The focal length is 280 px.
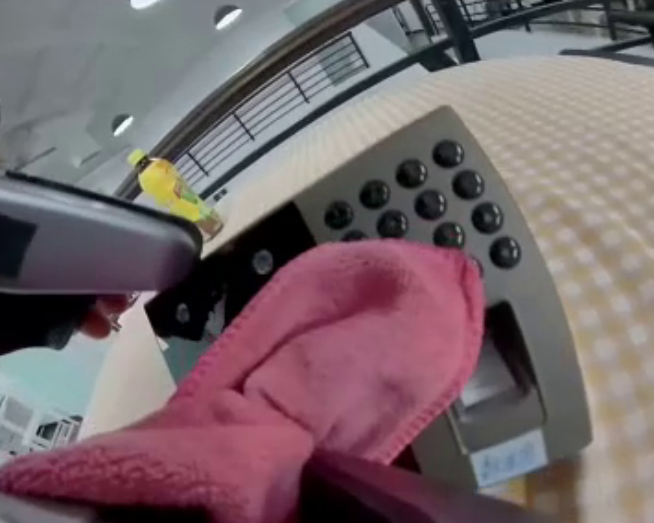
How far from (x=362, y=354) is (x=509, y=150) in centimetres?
28.0

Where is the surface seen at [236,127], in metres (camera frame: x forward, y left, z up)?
(6.713, 2.188, 3.500)

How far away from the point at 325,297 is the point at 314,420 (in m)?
0.032

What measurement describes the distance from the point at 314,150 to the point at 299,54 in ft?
1.395

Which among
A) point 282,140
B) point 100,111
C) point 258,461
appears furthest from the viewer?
point 100,111

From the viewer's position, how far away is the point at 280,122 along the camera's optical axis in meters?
6.673

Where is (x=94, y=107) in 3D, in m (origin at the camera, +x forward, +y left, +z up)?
(3.944, 4.176, 3.157)

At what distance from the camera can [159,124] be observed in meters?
5.576

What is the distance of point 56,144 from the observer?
3.119m

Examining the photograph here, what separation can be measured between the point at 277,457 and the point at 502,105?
0.428 meters

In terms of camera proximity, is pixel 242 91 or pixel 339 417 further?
pixel 242 91

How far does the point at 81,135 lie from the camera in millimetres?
3577

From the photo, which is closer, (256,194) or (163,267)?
(163,267)

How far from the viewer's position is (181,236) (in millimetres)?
100

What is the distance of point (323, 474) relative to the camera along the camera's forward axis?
5.8 centimetres

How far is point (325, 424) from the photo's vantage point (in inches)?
2.49

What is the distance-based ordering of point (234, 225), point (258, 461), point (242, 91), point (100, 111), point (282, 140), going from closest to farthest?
1. point (258, 461)
2. point (234, 225)
3. point (242, 91)
4. point (282, 140)
5. point (100, 111)

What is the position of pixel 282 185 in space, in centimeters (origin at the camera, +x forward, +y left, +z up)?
(50.8, 7.8, 14.2)

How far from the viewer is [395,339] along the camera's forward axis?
0.228ft

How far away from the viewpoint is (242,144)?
6.925m

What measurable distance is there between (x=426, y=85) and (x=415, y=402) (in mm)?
611

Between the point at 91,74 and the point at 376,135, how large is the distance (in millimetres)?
5961

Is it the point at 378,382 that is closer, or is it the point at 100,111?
the point at 378,382
